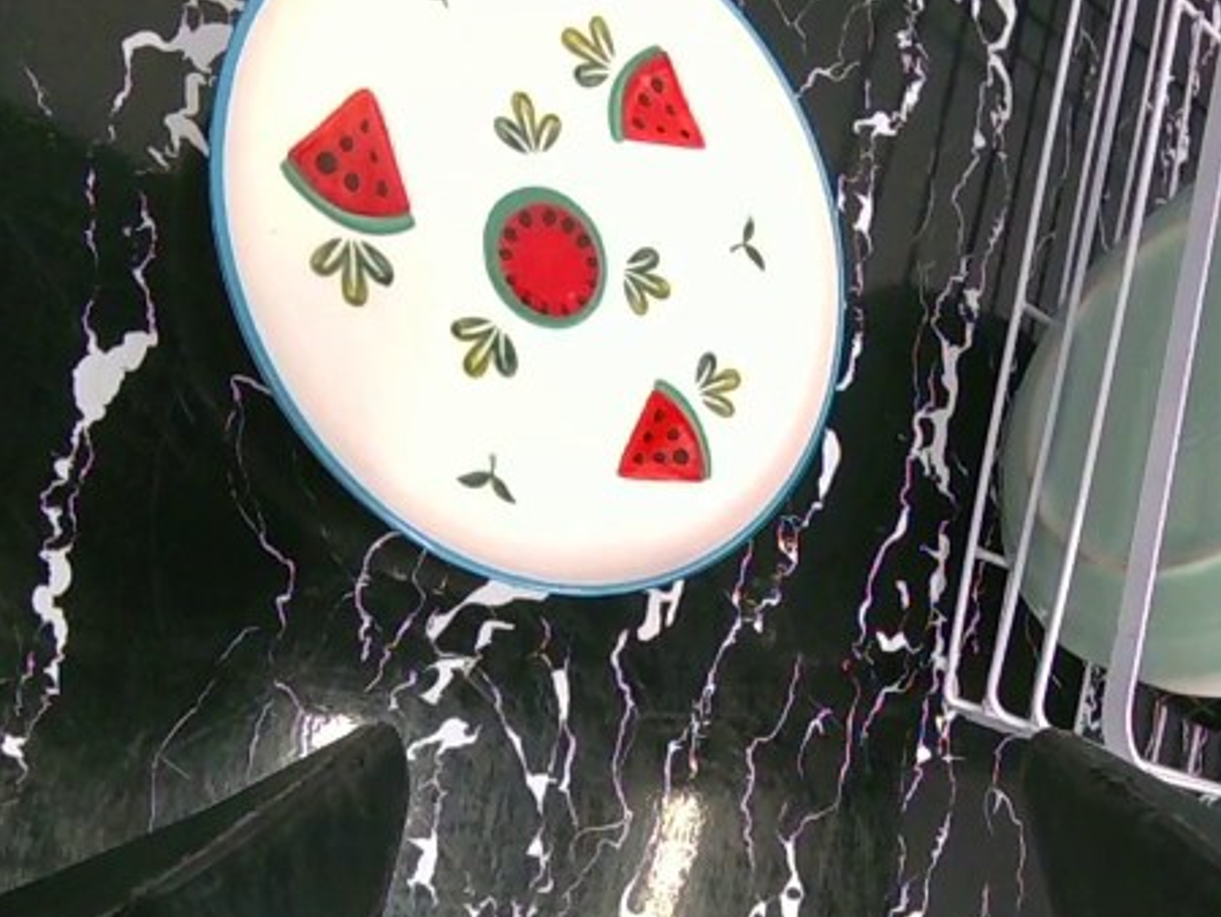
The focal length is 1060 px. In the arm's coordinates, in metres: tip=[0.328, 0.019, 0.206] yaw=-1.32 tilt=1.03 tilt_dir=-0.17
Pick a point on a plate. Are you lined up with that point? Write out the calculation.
Plate: at (530, 234)
Going straight down, the gripper lands at: (353, 695)
Gap right in the image ~ 0.042 m
Gap up in the image ~ 0.138 m
Image right, in the arm's axes = (cos(yaw), sin(yaw)) = (cos(-1.32), sin(-1.32)) = (0.248, -0.969)
Image up, in the arm's axes = (-sin(yaw), cos(yaw)) = (0.969, 0.248)
Move = gap right * image right + gap up * image up = 0.042 * (0.248, -0.969) + 0.138 * (0.969, 0.248) = (0.144, -0.006) m
New position = tip + move = (0.328, 0.019) + (0.144, -0.006) = (0.472, 0.013) m
Length of the move = sqrt(0.144**2 + (-0.006)**2) = 0.144 m
Lined up (within 0.02 m)? 0.144 >= 0.02, so no
